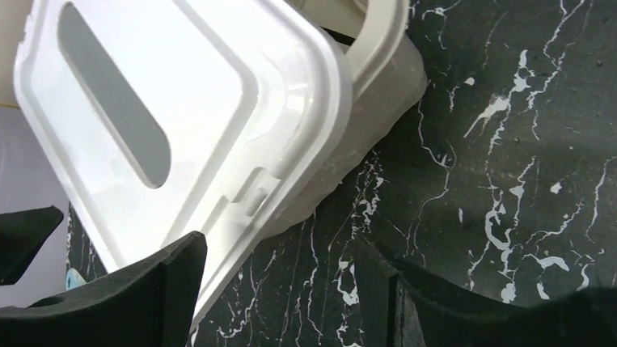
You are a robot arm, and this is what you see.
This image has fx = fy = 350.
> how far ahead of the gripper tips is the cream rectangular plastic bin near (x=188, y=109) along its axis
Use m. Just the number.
0.073
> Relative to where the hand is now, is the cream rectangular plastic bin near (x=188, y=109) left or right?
left
